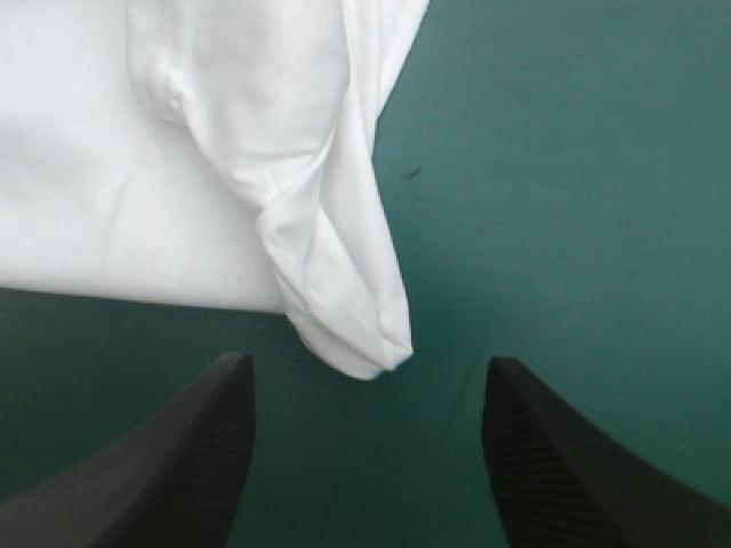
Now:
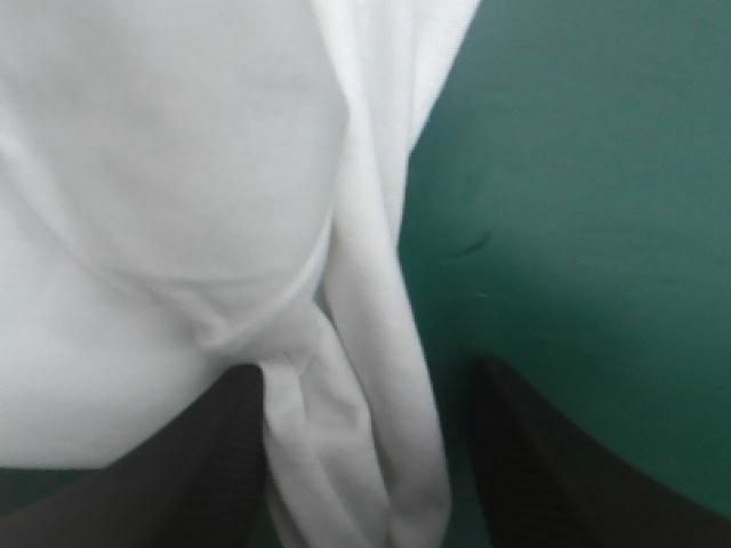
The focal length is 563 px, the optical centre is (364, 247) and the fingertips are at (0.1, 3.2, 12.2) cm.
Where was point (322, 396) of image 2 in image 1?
[325, 254]
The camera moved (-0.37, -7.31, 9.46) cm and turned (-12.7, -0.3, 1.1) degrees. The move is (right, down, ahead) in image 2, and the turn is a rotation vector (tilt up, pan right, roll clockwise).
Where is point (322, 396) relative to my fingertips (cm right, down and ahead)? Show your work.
Same point in image 1: (325, 254)
Lens distortion: small
Without the rotation = (325, 254) rotated by (12.7, 0.3, -1.1) degrees = (326, 128)
Disparity in y = 128 - 396 = -268 px
Pixels from centre = 128 - 247 = -119 px
Depth = (focal length · move down - pixels from centre · move ahead) / disparity = (563 · (-7.31) - (-119) · 9.46) / (-268) = (-4115.53 - (-1125.74)) / (-268) = -2989.79 / (-268) = 11.2 cm
Right of the camera = (x - centre x) · depth / focal length = (322 - 364) · 11.2 / 563 = -0.8 cm
Down from the camera = (y - centre y) · depth / focal length = (396 - 247) · 11.2 / 563 = 3.0 cm
Offset = (right, down, depth) - fingertips = (-0.8, 3.0, 11.2) - (0.1, 3.2, 12.2) = (-0.9, -0.2, -1.0) cm
Between the fingers? yes
